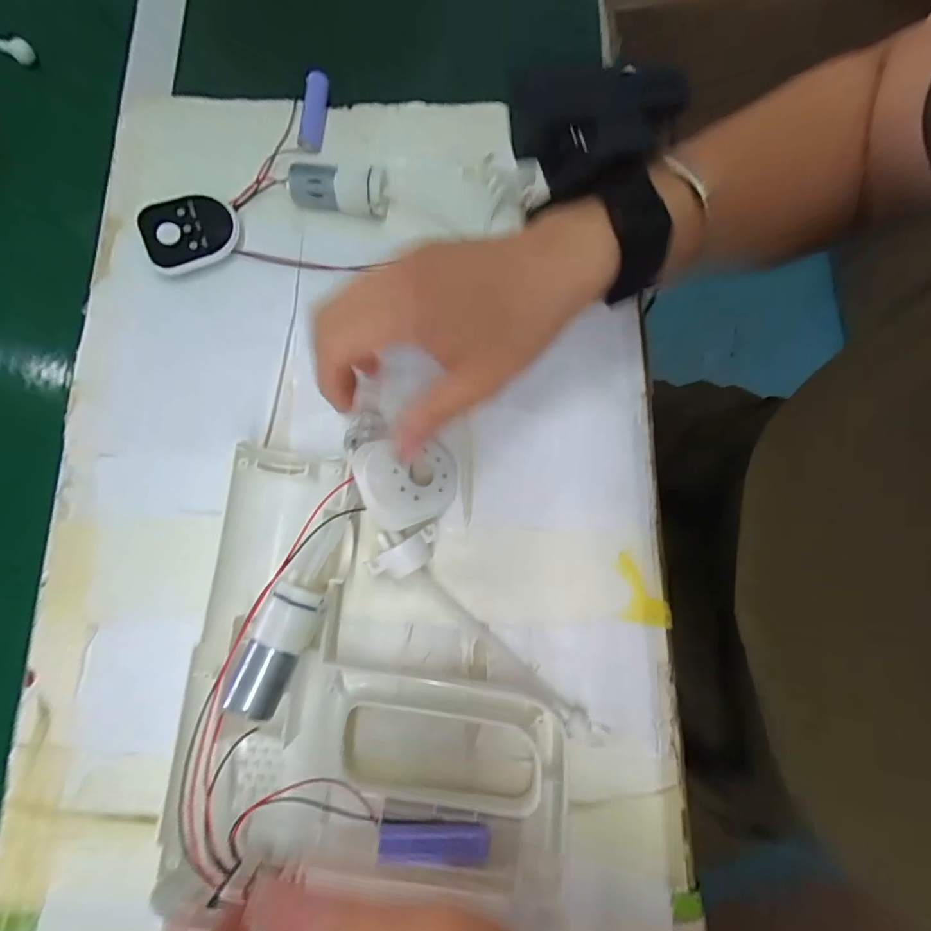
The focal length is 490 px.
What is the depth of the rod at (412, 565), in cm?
25.7
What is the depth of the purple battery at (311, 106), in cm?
32.4
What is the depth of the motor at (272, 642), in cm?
22.9
